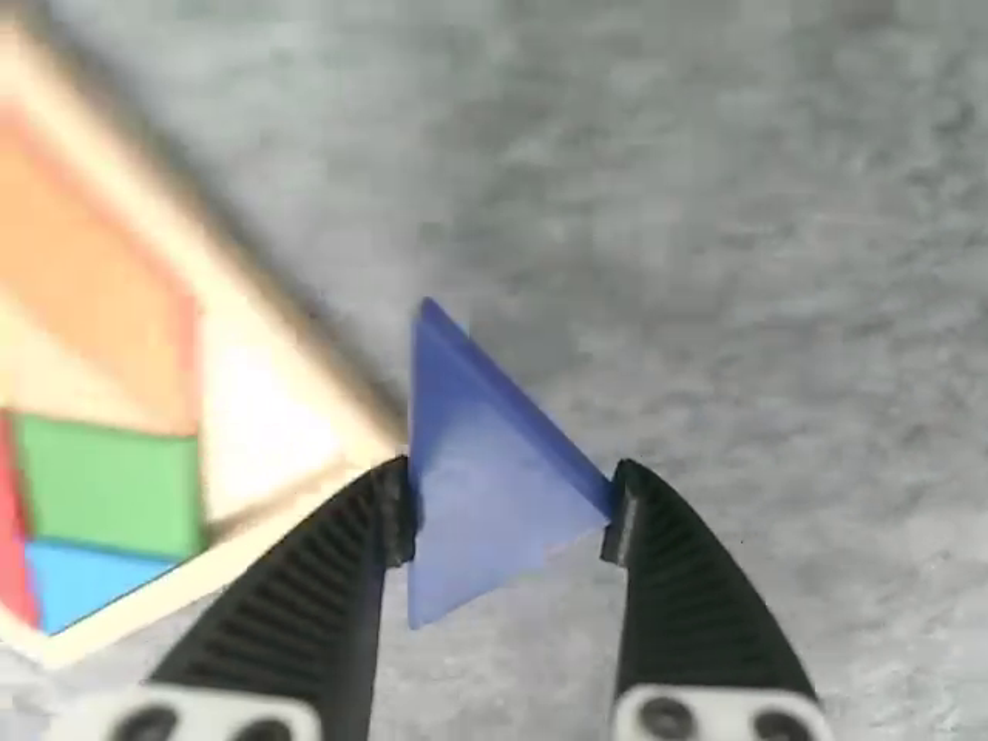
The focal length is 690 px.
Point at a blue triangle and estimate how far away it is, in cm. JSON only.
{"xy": [480, 463], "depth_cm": 11.5}
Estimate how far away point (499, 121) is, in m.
0.121
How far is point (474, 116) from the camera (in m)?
0.120
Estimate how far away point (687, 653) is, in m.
0.084
